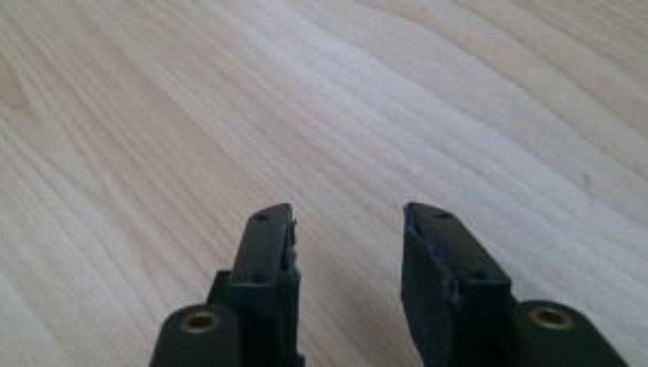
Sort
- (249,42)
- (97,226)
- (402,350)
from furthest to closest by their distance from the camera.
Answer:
(249,42) → (97,226) → (402,350)

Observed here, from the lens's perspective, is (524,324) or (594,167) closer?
(524,324)

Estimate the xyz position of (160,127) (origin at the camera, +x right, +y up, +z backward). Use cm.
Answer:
(-5.4, 1.8, -15.7)

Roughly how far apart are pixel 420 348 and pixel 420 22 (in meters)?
0.114

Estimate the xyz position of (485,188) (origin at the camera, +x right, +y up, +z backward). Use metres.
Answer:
(0.047, -0.002, -0.139)

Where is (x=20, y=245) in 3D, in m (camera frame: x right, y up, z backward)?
(-0.096, -0.020, -0.146)

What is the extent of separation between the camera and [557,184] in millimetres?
138

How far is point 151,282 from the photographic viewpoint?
5.41 inches

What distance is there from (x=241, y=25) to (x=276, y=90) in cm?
3.1

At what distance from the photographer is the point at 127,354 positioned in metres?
0.130

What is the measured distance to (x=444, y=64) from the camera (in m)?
0.156

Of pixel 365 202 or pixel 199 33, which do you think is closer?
pixel 365 202

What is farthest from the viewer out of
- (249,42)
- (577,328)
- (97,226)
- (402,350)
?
(249,42)

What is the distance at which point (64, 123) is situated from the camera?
0.161m

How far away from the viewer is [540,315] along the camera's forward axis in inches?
2.72

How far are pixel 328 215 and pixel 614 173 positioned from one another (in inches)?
3.25

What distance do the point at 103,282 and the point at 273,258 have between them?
8.6 centimetres

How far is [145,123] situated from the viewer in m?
0.158

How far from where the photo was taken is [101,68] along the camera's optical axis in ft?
0.551

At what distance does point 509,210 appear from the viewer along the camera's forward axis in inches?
5.37

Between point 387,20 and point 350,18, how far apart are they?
13 millimetres

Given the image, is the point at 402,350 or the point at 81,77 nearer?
the point at 402,350

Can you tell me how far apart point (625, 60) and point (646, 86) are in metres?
0.011
